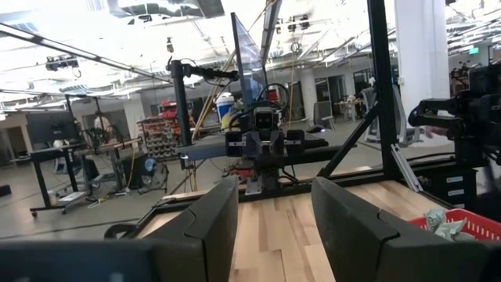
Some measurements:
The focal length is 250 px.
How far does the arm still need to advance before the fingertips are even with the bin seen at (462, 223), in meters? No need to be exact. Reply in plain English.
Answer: Along the tool axis, the bin seen at (462, 223) sits beyond the tool tip by 0.18 meters.
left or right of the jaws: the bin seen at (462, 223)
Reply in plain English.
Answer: The lateral correction needed for the bin seen at (462, 223) is to the right.
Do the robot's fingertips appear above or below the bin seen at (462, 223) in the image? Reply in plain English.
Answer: The robot's fingertips appear above the bin seen at (462, 223) in the image.
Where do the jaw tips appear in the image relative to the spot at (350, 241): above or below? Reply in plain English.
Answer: In the image, the jaw tips are above the spot at (350, 241).
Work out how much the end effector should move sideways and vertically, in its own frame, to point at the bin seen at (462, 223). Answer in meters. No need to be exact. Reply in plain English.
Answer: The alignment correction needed for the bin seen at (462, 223) in the end effector's frame is 0.27 meters to the right and 0.16 meters down.
